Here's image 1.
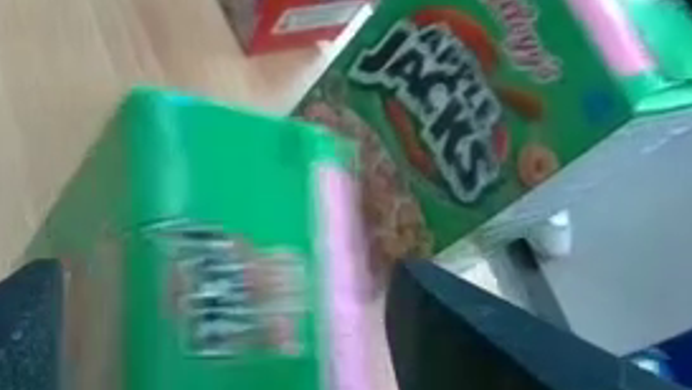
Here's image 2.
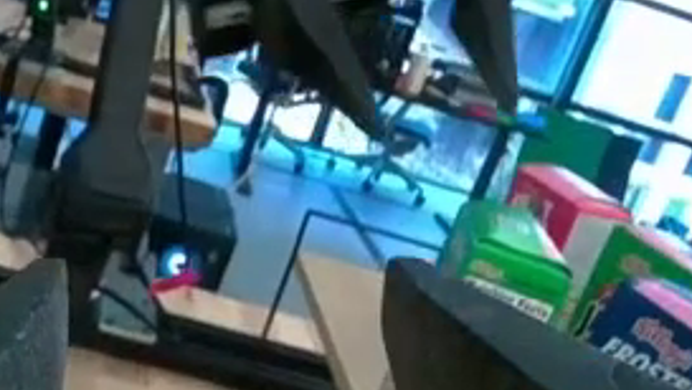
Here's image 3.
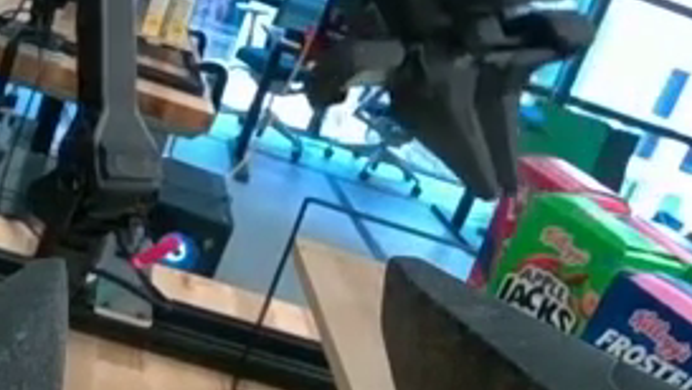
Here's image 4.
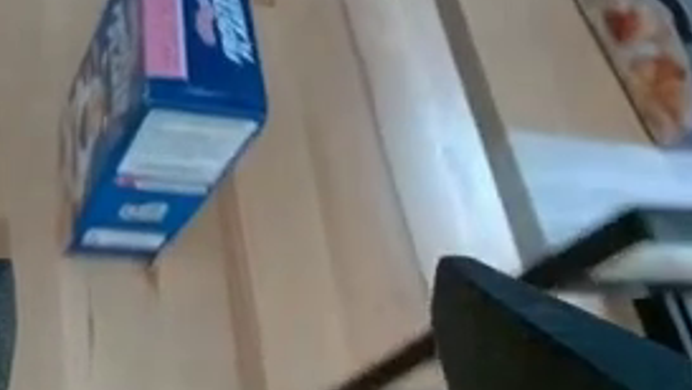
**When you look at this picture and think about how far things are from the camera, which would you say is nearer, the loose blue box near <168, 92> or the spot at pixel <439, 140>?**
the loose blue box near <168, 92>

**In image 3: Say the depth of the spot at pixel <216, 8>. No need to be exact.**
368 centimeters

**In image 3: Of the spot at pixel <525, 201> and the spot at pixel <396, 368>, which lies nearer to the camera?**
the spot at pixel <396, 368>

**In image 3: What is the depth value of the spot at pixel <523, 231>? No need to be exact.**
50 centimeters

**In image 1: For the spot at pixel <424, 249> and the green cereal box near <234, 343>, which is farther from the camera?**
the spot at pixel <424, 249>

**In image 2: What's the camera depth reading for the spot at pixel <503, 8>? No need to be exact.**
38 centimeters

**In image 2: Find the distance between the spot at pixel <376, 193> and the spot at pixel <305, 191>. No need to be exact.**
43 centimeters

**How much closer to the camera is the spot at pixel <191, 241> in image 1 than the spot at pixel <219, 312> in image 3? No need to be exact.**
66 centimeters

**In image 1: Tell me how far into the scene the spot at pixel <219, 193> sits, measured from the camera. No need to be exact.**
12 centimeters

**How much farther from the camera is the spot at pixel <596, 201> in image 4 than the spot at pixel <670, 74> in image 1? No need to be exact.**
8 centimeters

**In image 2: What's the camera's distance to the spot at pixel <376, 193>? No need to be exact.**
433 centimeters

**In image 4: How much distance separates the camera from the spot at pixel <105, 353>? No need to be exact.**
33 centimeters

